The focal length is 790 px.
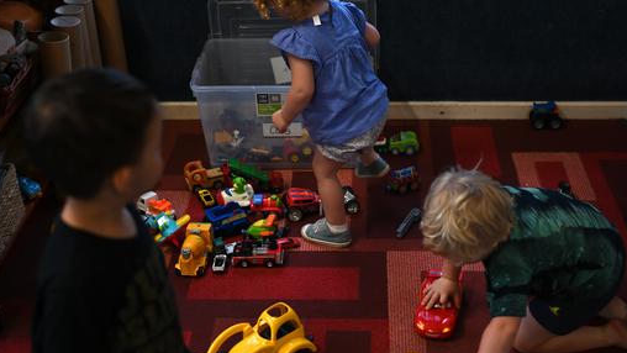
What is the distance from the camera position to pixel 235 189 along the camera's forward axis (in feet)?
7.87

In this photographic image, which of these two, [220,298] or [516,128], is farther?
[516,128]

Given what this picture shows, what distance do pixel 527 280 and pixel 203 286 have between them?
0.93m

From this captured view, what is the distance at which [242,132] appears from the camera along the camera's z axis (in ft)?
8.28

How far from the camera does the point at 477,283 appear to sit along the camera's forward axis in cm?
208

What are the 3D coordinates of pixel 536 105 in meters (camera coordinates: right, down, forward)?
(0.76, -0.24, 2.69)

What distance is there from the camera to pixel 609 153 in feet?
8.42

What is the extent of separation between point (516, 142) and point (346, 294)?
3.09ft

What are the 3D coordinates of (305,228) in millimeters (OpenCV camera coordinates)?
(-23, 150, 2248)

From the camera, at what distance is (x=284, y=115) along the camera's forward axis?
2.01 metres

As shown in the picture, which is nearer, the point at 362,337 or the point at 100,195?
the point at 100,195

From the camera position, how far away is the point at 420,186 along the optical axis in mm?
2449

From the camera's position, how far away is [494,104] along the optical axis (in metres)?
2.76

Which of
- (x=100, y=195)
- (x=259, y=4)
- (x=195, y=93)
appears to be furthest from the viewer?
(x=195, y=93)

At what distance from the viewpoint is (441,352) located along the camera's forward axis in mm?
1872

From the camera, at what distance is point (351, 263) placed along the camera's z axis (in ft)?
7.06

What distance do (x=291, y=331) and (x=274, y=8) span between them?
775 mm

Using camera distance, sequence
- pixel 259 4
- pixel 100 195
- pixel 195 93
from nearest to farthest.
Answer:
pixel 100 195
pixel 259 4
pixel 195 93

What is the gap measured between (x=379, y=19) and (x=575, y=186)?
0.83 metres

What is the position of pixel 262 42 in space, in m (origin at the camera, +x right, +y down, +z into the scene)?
(-0.17, -0.44, 2.61)

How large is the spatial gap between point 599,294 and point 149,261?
3.31ft

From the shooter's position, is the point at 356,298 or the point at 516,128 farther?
the point at 516,128

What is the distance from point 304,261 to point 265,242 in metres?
0.12
